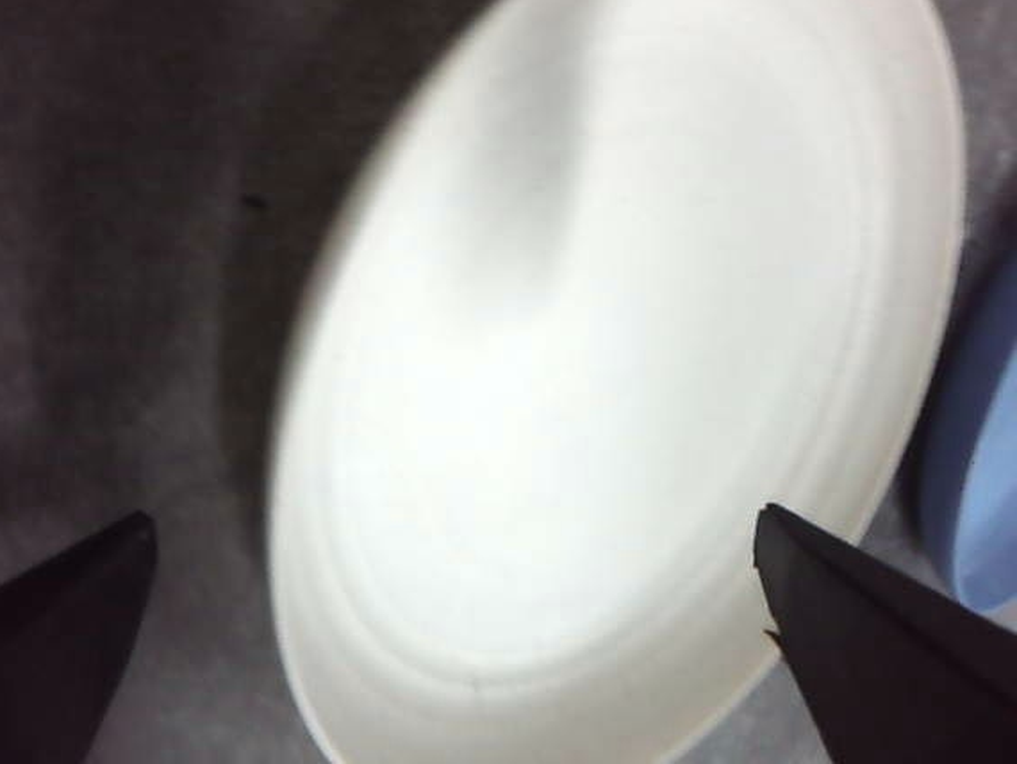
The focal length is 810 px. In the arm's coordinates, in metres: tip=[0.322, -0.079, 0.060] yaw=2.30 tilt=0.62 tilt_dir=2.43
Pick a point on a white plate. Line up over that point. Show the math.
White plate: pixel (630, 298)
Going straight down, the gripper lands at: (355, 452)
Offset right in the picture: about 0.075 m
Offset up in the picture: about 0.018 m
Picture right, in the arm's axes = (cos(yaw), sin(yaw)) = (cos(2.30), sin(2.30)) = (-0.666, 0.746)
Picture up, in the arm's axes = (-sin(yaw), cos(yaw)) = (-0.746, -0.666)
Move = offset right * picture right + offset up * picture up = 0.075 * (-0.666, 0.746) + 0.018 * (-0.746, -0.666) = (-0.063, 0.044) m
Target = tip + move = (0.322, -0.079) + (-0.063, 0.044) = (0.259, -0.035) m
Length of the move = sqrt((-0.063)^2 + 0.044^2) = 0.077 m
Already lined up (within 0.02 m)? 0.077 >= 0.02, so no
